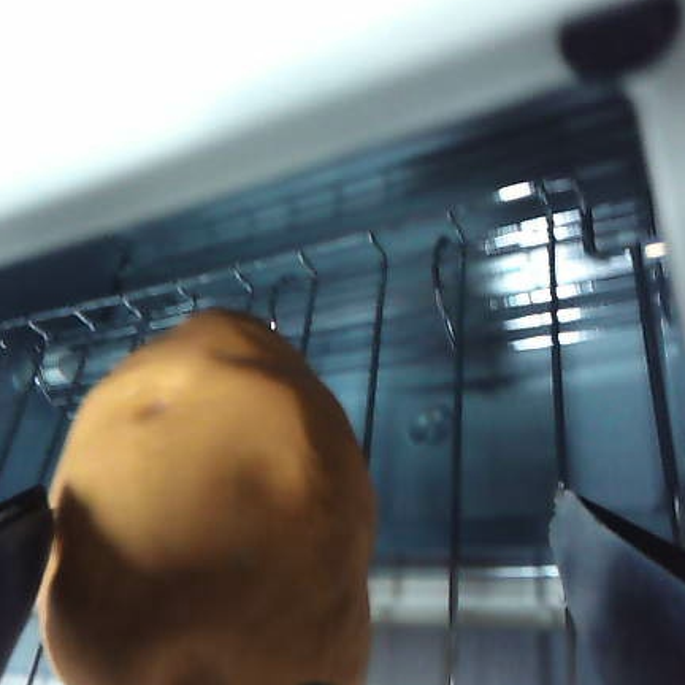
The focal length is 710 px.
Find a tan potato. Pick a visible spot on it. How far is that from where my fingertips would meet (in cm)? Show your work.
Where the fingertips would meet: pixel (304, 505), depth ≈ 13.4 cm
Tan potato: pixel (202, 595), depth ≈ 10.8 cm
Ahead = object depth − fingertip depth = 10.8 − 13.4 = -2.6 cm
Right of the fingertips ≈ -1.5 cm
Down from the fingertips ≈ 0.9 cm
Straight-line distance = √(ahead² + right² + down²) = √((-2.6)² + (-1.5)² + 0.9²) = 3.1 cm
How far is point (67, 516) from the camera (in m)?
0.122
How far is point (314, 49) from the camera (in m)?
0.085
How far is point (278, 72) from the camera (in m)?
0.088
